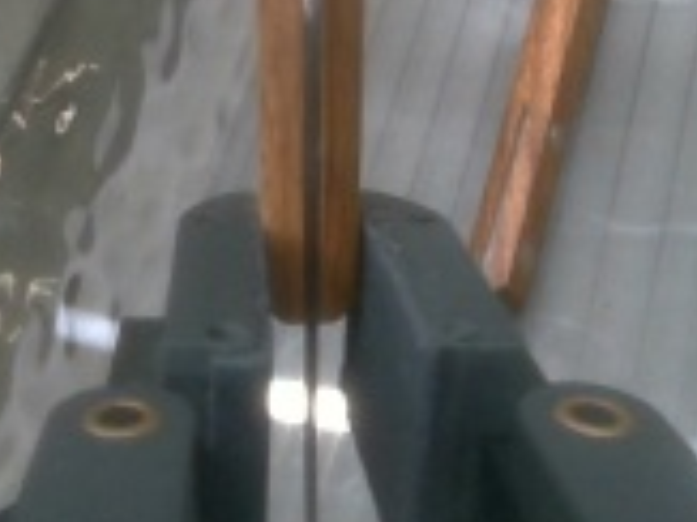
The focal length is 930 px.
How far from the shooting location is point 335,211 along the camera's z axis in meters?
0.093

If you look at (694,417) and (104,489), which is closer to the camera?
(104,489)

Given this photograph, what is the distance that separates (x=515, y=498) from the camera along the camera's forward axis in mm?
74

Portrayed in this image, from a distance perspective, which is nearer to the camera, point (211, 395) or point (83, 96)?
point (211, 395)

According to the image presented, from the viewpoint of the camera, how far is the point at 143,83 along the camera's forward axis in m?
0.184

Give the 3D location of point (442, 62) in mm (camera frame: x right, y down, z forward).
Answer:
(21, -47, 223)

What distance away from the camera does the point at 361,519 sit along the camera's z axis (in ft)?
0.594

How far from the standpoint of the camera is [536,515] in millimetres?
68

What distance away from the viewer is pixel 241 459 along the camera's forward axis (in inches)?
2.98

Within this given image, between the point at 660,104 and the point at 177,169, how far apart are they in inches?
4.12

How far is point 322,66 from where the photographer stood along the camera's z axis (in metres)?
0.086

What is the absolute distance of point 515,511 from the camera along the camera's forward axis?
0.075m

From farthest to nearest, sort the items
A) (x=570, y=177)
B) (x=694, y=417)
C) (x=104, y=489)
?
(x=570, y=177), (x=694, y=417), (x=104, y=489)

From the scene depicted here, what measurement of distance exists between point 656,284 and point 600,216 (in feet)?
0.059

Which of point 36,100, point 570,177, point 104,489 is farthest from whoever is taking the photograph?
point 570,177

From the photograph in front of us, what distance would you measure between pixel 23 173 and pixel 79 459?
0.102 meters

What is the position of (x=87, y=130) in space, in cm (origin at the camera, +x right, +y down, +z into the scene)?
(-4.9, -2.5, 16.9)

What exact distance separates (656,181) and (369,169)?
0.196 feet

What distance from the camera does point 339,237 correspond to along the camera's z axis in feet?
0.309

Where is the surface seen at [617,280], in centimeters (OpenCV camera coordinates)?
(5.2, 0.3, 19.2)

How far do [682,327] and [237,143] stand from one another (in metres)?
0.105

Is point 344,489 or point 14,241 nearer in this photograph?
point 14,241

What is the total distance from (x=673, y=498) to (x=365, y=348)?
0.035 metres
